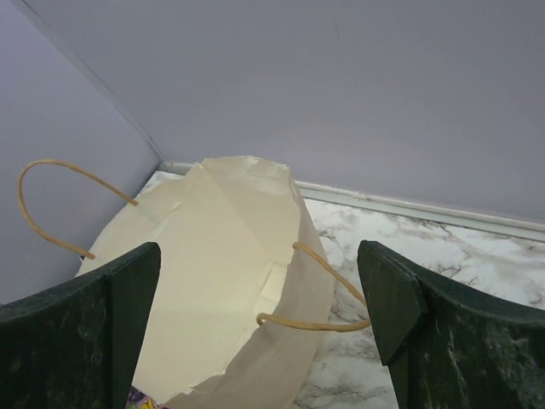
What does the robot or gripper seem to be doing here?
Handling an open paper bag
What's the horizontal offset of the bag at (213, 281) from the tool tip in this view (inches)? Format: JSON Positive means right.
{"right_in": -3.0}
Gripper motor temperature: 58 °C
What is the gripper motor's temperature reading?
58 °C
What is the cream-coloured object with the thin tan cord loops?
It is an open paper bag with handles.
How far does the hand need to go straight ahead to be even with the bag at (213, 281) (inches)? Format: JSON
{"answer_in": 5.4}
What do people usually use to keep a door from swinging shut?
A doorstop
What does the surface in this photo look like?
It is a white surface with grey marble-like veins.
